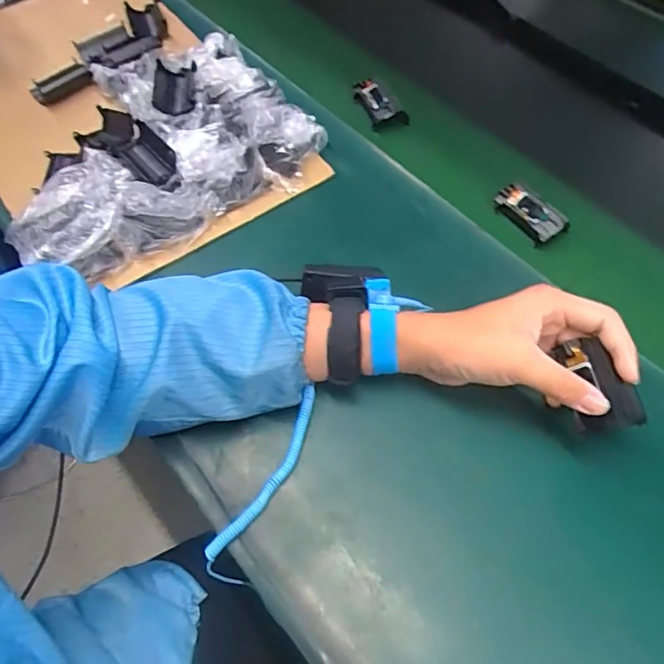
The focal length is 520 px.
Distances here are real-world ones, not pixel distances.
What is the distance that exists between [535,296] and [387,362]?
0.395 feet

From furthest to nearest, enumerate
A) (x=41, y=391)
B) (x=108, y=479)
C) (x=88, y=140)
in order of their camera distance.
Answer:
1. (x=108, y=479)
2. (x=88, y=140)
3. (x=41, y=391)

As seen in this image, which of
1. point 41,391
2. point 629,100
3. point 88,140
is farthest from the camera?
point 629,100

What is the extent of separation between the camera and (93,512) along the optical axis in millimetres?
1061

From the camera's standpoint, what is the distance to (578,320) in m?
0.38

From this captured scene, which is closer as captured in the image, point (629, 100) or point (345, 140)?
point (345, 140)

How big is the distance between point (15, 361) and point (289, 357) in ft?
0.57

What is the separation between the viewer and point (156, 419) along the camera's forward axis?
0.39m

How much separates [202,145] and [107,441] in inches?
12.56

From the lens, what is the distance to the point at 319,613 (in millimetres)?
355

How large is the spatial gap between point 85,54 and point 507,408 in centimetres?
63.1

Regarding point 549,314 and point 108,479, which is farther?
point 108,479

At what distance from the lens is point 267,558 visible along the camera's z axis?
0.37 meters

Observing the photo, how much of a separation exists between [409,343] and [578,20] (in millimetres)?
1051

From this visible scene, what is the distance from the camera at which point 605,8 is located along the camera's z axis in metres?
1.04

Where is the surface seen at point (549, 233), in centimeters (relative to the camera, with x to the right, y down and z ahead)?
(21.2, -9.6, 51.0)

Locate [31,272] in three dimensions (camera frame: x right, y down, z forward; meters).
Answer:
(-0.214, -0.042, 0.371)

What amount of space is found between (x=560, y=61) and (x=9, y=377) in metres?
0.71

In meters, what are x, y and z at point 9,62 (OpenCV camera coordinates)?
(-0.390, -0.326, 0.632)

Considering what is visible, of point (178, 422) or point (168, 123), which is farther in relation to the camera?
point (168, 123)

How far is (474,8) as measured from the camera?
809 millimetres

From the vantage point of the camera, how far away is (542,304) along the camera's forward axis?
1.232ft

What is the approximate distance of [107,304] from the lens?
387 mm
